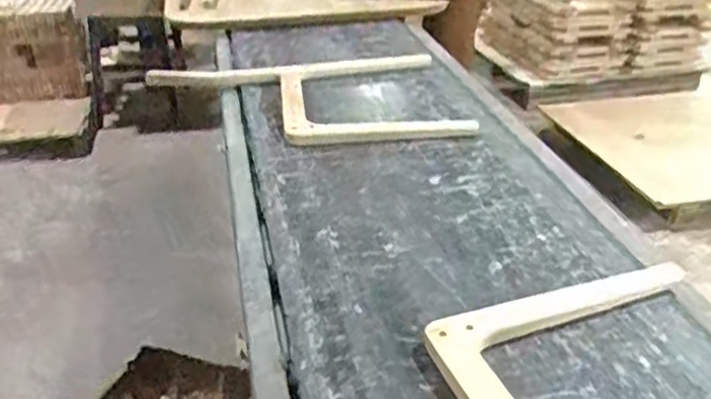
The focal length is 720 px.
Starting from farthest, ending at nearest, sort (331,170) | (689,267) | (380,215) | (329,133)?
(689,267), (329,133), (331,170), (380,215)

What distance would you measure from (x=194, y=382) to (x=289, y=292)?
31.10 inches

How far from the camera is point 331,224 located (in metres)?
1.305

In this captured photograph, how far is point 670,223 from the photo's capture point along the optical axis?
2.588 m

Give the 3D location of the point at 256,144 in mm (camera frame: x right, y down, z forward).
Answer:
(-228, -127, 1656)

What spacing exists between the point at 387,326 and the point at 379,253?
0.653 feet

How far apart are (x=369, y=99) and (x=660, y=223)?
54.62 inches

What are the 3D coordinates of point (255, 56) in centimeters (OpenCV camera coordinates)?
(-33.6, -48.2, 241.8)

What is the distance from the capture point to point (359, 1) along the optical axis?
2.877m

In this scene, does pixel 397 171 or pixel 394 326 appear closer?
pixel 394 326

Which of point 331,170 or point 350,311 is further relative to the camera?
point 331,170

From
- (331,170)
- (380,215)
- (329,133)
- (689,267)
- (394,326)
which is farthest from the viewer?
(689,267)

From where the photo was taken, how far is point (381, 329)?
40.51 inches

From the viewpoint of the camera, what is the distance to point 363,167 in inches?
59.88

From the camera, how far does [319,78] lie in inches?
76.76

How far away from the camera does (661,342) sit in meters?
1.007

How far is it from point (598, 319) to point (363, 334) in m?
0.345

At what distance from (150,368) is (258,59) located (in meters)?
1.128

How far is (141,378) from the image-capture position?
1743 millimetres

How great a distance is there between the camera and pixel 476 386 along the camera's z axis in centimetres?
90.4

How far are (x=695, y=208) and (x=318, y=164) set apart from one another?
168.9cm

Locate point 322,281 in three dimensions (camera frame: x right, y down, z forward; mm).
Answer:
(-52, 128, 1130)

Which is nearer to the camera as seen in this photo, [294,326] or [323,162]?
[294,326]
